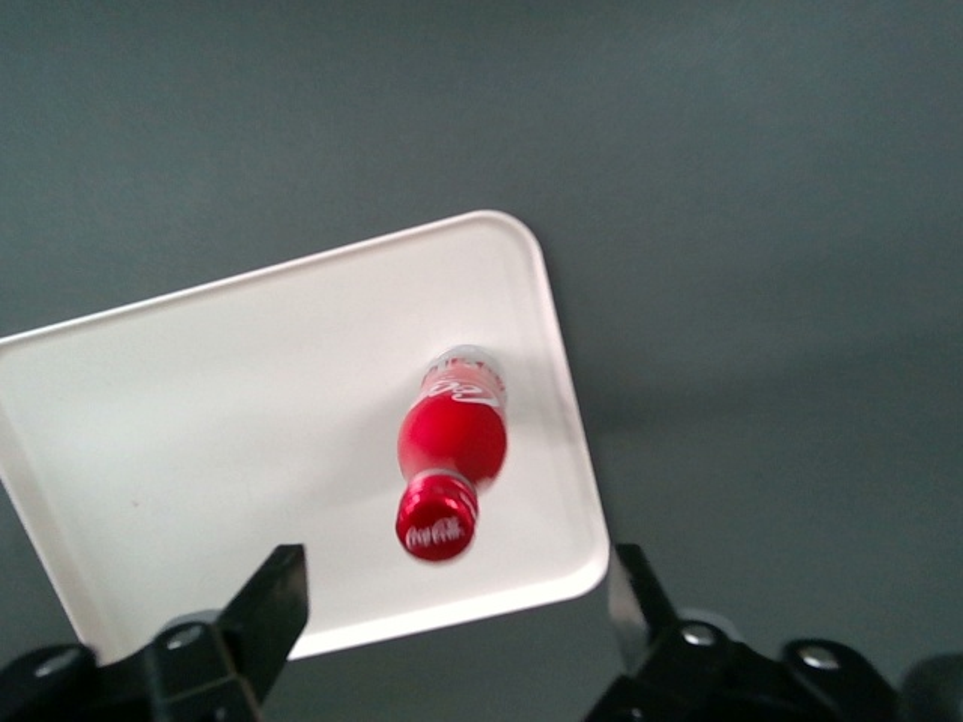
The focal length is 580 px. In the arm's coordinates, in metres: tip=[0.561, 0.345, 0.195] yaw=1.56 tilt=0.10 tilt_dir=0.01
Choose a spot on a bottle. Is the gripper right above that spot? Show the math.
Bottle: pixel (453, 436)
Where the gripper would land: (455, 525)
Offset right in the picture ≈ -0.003 m
Offset up in the picture ≈ 0.009 m
Picture right, in the arm's axes = (cos(yaw), sin(yaw)) = (cos(1.56), sin(1.56)) = (0.011, 1.000)
Picture up, in the arm's axes = (-sin(yaw), cos(yaw)) = (-1.000, 0.011)
Move = offset right × picture right + offset up × picture up = -0.003 × (0.011, 1.000) + 0.009 × (-1.000, 0.011) = (-0.009, -0.003) m
New position = tip + move = (0.561, 0.345) + (-0.009, -0.003) = (0.552, 0.342) m
Distance to move = √((-0.009)² + (-0.003)²) = 0.009 m
Lined up (within 0.02 m)? 0.009 < 0.02, so yes
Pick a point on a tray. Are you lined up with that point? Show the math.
Tray: pixel (202, 427)
Where the gripper would land: (455, 525)
Offset right in the picture ≈ -0.167 m
Offset up in the picture ≈ -0.029 m, ignoring height (the point only appears above the landing spot because of the viewpoint)
Picture right, in the arm's axes = (cos(yaw), sin(yaw)) = (cos(1.56), sin(1.56)) = (0.011, 1.000)
Picture up, in the arm's axes = (-sin(yaw), cos(yaw)) = (-1.000, 0.011)
Move = offset right × picture right + offset up × picture up = -0.167 × (0.011, 1.000) + (-0.029) × (-1.000, 0.011) = (0.027, -0.167) m
New position = tip + move = (0.561, 0.345) + (0.027, -0.167) = (0.588, 0.178) m
Distance to move = √(0.027² + (-0.167)²) = 0.169 m
Lined up (within 0.02 m)? 0.169 ≥ 0.02, so no
